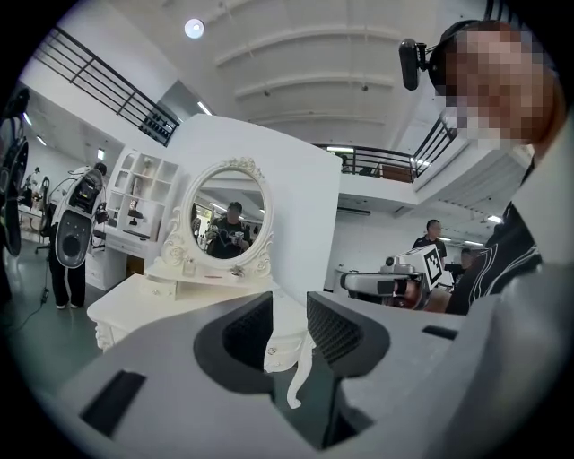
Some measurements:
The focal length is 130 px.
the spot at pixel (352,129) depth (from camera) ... 402 cm
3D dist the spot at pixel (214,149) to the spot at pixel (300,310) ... 234 cm
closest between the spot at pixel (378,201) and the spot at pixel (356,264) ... the spot at pixel (378,201)
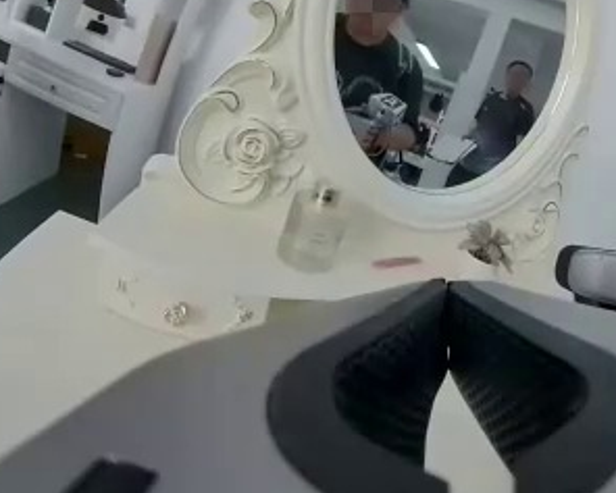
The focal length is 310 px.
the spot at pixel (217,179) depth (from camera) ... 41 cm
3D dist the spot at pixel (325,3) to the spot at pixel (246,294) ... 32 cm
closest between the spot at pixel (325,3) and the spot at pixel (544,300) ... the spot at pixel (544,300)
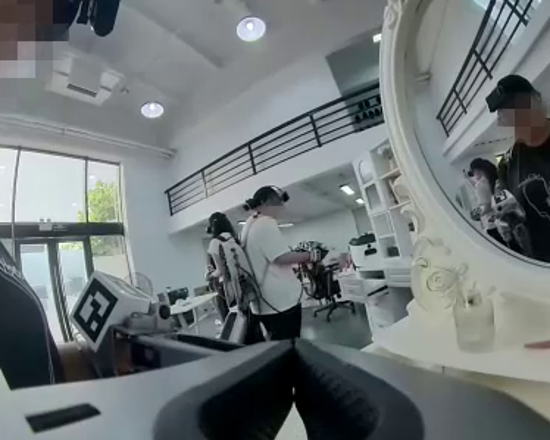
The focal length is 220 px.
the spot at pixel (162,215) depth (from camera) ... 574 cm
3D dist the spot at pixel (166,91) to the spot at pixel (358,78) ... 431 cm
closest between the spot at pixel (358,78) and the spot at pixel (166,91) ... the spot at pixel (358,78)
